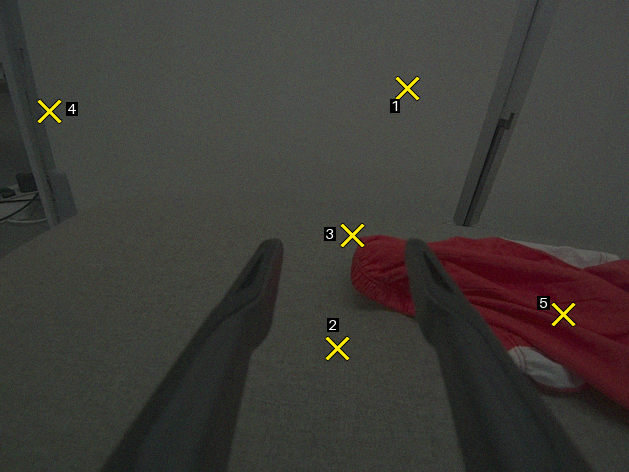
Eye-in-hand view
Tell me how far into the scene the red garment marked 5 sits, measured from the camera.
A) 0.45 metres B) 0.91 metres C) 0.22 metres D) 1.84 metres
C) 0.22 metres
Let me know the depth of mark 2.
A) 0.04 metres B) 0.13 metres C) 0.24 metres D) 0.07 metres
C) 0.24 metres
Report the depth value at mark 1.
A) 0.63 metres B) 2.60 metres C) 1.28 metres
A) 0.63 metres
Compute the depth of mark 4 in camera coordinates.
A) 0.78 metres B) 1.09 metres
A) 0.78 metres
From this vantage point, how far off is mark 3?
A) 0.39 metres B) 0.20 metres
A) 0.39 metres
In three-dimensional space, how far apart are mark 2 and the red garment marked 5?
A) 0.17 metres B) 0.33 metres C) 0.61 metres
A) 0.17 metres
